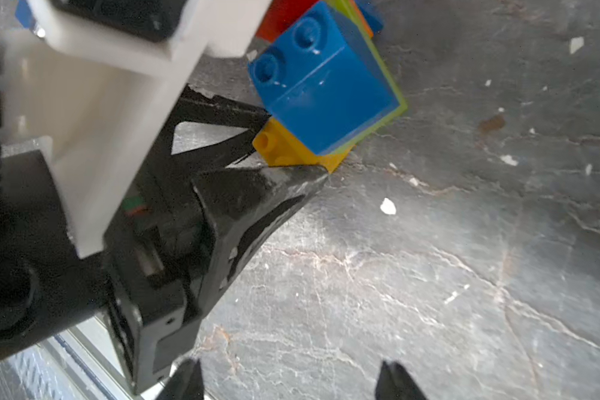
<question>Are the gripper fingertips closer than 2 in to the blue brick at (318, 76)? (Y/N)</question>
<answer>N</answer>
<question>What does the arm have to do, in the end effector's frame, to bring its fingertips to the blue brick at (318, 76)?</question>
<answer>right 0.2 in, then up 2.1 in, then forward 2.2 in</answer>
